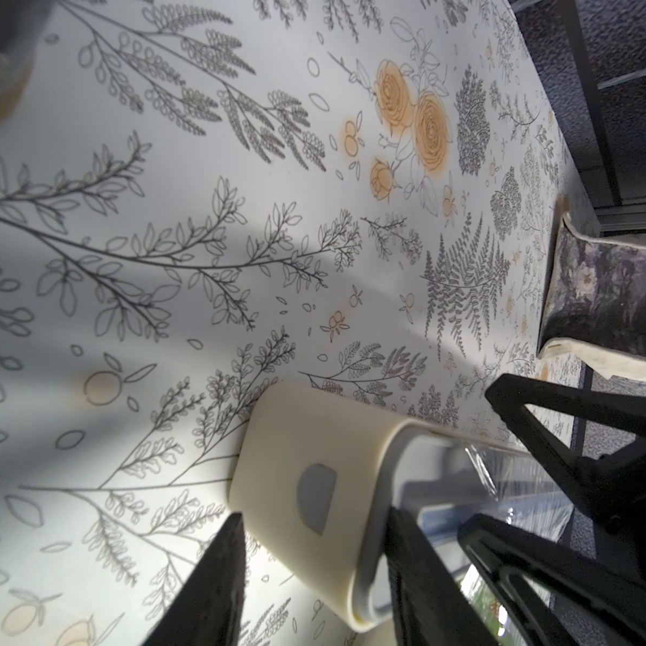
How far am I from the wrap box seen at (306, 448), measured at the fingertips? 2.1 centimetres
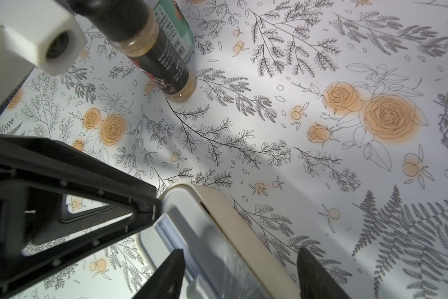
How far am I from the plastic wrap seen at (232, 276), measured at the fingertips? 1.0 centimetres
